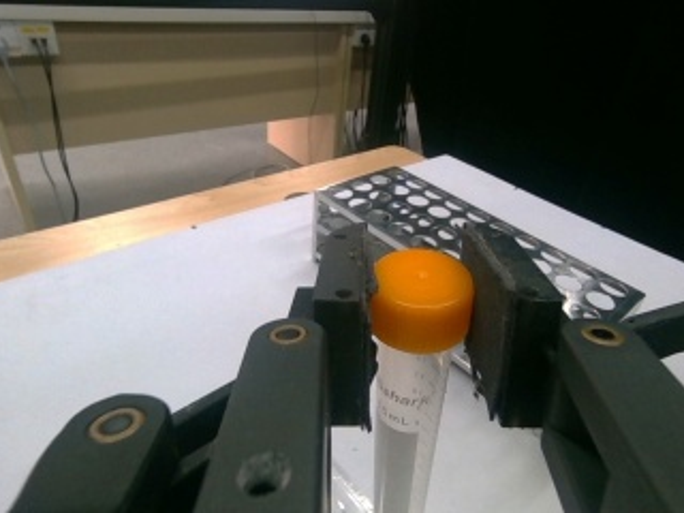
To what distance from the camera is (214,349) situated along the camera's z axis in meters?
0.338

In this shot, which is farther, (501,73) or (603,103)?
(501,73)

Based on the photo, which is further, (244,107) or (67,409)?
(244,107)

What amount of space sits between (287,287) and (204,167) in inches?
74.73

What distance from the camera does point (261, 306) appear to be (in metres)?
0.381

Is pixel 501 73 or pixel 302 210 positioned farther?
pixel 501 73

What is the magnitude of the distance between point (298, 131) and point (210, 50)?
0.655 meters

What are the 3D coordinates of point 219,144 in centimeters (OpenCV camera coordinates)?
(-62.6, -57.5, 241.1)

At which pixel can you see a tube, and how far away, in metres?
(417, 353), 0.095 metres

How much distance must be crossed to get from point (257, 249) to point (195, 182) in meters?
1.701

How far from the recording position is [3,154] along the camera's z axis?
138.5cm

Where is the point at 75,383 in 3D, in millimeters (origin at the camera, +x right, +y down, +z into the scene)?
(-170, 82, 306)

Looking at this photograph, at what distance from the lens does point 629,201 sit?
3.495ft

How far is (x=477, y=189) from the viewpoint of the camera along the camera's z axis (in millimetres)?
598

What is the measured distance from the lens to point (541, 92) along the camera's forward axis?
1.176 meters

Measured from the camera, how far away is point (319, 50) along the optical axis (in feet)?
5.671

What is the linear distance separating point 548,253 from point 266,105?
5.095ft

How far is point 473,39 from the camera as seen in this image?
131.4 cm
